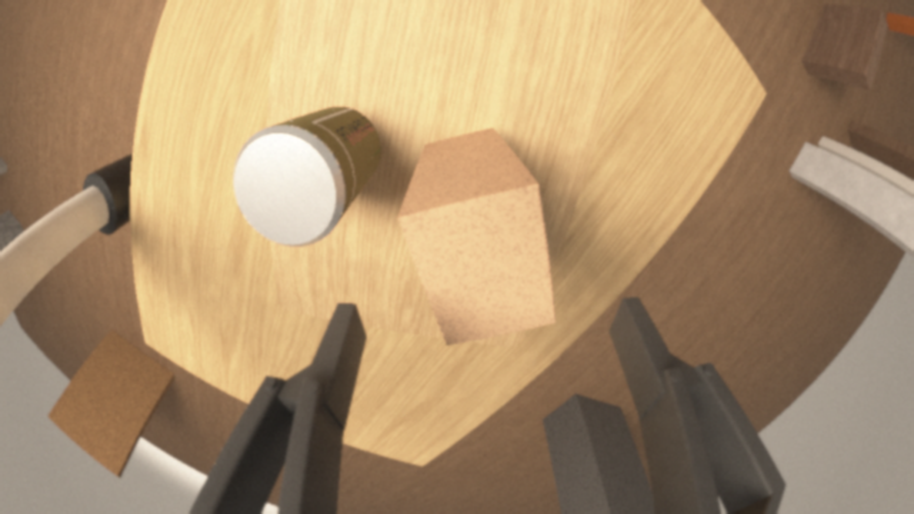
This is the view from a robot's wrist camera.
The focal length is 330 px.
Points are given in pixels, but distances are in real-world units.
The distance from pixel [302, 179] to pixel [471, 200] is 97mm.
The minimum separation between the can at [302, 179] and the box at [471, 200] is 36mm.
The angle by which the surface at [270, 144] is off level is 0°.
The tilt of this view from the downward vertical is 31°.
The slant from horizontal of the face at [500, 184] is 90°.
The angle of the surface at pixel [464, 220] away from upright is 90°.
